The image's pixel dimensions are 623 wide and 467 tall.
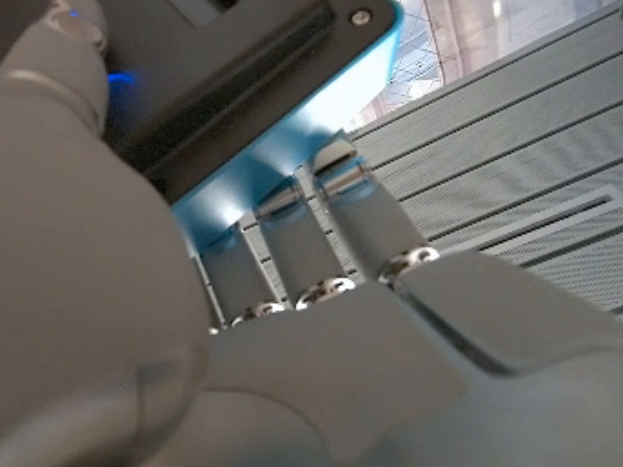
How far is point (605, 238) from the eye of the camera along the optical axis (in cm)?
170.3

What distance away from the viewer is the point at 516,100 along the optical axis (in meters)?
2.117

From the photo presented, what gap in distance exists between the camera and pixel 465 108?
217.9cm

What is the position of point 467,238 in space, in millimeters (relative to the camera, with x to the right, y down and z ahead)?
(578, 13, 1813)

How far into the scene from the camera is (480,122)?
2112mm

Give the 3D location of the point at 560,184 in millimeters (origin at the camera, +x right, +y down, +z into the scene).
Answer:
(909, -182, 1853)

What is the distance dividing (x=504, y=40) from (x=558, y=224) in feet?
3.176

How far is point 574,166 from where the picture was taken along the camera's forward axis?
6.180ft

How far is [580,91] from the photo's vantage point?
6.762ft

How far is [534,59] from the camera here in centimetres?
222.9

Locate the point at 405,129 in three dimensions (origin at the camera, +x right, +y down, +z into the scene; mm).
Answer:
(438, -480, 2188)

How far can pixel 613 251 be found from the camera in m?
1.672

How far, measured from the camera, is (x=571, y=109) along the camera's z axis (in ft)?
6.648

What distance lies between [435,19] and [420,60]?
0.266ft
